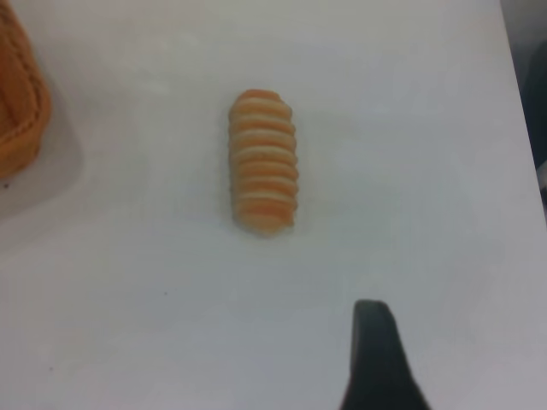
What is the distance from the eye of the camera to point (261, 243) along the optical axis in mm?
473

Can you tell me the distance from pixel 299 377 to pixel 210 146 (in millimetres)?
233

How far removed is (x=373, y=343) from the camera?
0.334 feet

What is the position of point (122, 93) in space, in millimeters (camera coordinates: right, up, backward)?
(-148, 117, -528)

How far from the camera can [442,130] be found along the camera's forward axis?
1.800ft

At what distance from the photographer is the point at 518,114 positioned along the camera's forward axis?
568mm

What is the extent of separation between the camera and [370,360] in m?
0.096

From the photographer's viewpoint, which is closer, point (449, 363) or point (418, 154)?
point (449, 363)

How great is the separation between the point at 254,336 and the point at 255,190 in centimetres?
12.4

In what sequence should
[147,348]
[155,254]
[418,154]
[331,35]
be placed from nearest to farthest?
[147,348] < [155,254] < [418,154] < [331,35]

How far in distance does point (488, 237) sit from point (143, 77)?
0.378 metres

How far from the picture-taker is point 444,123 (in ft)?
1.813

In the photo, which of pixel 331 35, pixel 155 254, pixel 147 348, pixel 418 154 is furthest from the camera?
pixel 331 35

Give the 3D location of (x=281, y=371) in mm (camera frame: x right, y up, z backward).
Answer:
(10, -133, -428)

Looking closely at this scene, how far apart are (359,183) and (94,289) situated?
0.864 feet

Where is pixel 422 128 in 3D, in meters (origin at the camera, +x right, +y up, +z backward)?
(0.161, 0.085, -0.547)

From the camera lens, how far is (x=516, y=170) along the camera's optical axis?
0.536 m

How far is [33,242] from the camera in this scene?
45.3 centimetres

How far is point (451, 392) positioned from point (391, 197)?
0.182 meters

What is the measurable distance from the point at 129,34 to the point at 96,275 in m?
0.269

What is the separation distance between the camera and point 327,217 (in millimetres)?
492

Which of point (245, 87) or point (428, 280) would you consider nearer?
point (428, 280)

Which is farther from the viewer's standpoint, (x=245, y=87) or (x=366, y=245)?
(x=245, y=87)
